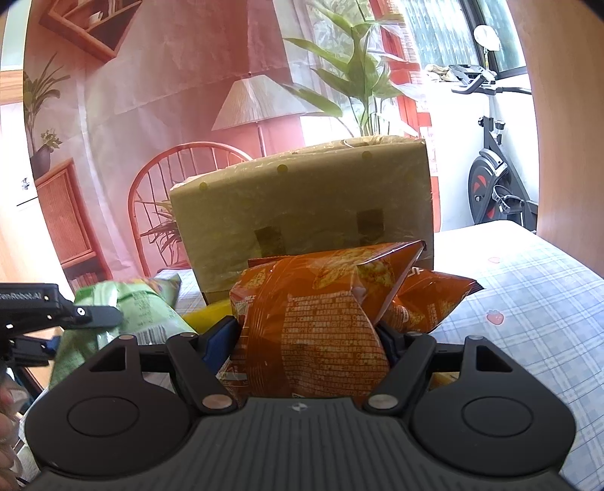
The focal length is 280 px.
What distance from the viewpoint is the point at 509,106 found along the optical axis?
3.163 feet

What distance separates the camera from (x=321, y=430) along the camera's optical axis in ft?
0.154

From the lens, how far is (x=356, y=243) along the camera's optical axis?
302 millimetres

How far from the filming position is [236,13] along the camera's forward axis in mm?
523

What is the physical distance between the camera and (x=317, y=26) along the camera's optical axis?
0.564 metres

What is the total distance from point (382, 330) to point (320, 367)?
30 millimetres

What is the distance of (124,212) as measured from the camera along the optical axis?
66.4 centimetres

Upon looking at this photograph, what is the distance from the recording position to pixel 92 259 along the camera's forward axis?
0.680m

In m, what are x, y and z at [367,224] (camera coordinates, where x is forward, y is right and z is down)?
(0.293, 0.073, -0.028)

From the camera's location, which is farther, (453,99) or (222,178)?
(453,99)

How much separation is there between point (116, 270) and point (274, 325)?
0.800m

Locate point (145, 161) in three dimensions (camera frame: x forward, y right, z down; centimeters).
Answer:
(62.9, -39.8, -23.2)

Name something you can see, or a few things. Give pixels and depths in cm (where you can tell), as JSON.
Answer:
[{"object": "crinkled orange snack bag", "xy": [321, 314], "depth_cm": 10.4}, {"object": "yellow packet", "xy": [209, 315]}]

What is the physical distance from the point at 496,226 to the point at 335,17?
2.180ft

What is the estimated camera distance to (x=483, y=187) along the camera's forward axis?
123.7 centimetres

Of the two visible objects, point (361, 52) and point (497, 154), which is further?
point (497, 154)

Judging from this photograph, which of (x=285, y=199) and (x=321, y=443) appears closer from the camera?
(x=321, y=443)

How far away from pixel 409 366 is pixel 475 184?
1.642 m
